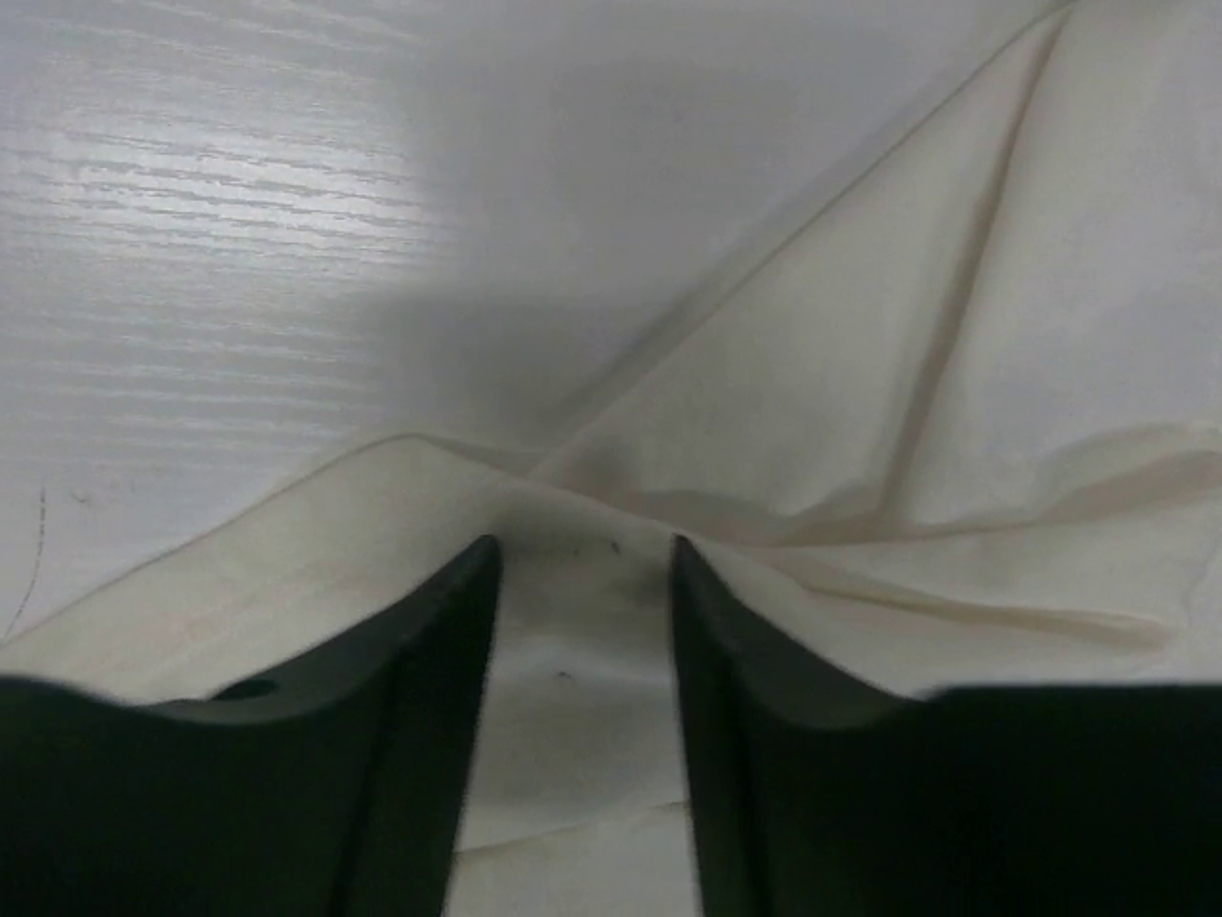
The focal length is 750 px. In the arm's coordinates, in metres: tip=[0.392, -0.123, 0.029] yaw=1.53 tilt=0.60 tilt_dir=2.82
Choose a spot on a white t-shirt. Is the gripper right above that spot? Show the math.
White t-shirt: pixel (917, 421)
Spot straight below the gripper: (576, 538)
Error right in the picture ≈ 0.075 m
Error up in the picture ≈ 0.022 m
Picture right, in the arm's axes = (cos(yaw), sin(yaw)) = (cos(1.53), sin(1.53)) = (0.041, 0.999)
Picture up, in the arm's axes = (-sin(yaw), cos(yaw)) = (-0.999, 0.041)
Move = error right × picture right + error up × picture up = 0.075 × (0.041, 0.999) + 0.022 × (-0.999, 0.041) = (-0.019, 0.076) m
New position = tip + move = (0.392, -0.123) + (-0.019, 0.076) = (0.373, -0.047) m
Distance to move = √((-0.019)² + 0.076²) = 0.078 m
Lined up (within 0.02 m)? 0.078 ≥ 0.02, so no
